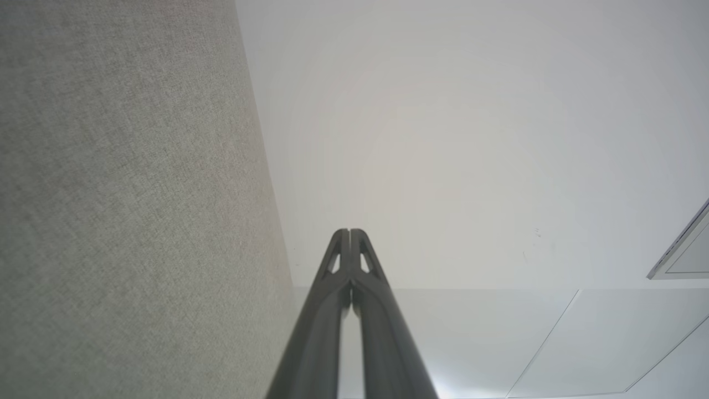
Operator: If you stretched a string from the surface at column 112, row 41 straight to the surface at column 149, row 292, how long would it be (m)?
Robot: 0.143 m
Operator: Determine whether the surface at column 203, row 317 or the surface at column 112, row 41 is closer to the camera.
Robot: The surface at column 112, row 41
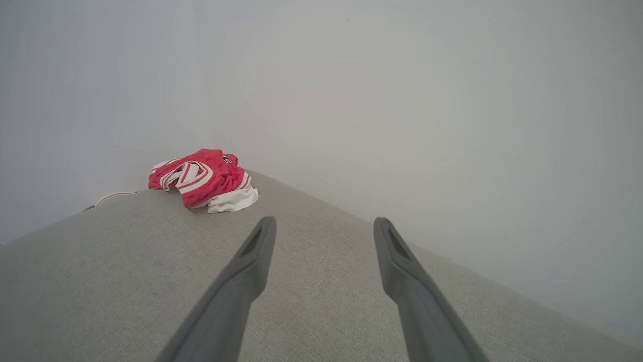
Operator: If you stretched a string from the surface at column 441, row 177 straight to the surface at column 187, row 53, how long would it be (m)?
Robot: 0.819 m
Operator: Determine whether the surface at column 158, row 134 or the surface at column 441, row 177 is closer to the camera.
Robot: The surface at column 441, row 177
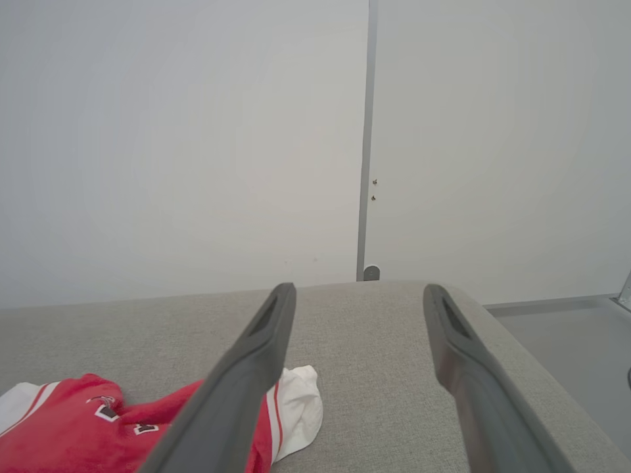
Operator: If you stretched a string from the surface at column 549, row 410 straight to the surface at column 410, row 131, how long would it be (m)?
Robot: 0.558 m
Operator: Determine whether the surface at column 549, row 410 or the surface at column 455, row 39 is closer to the camera.
Robot: The surface at column 549, row 410
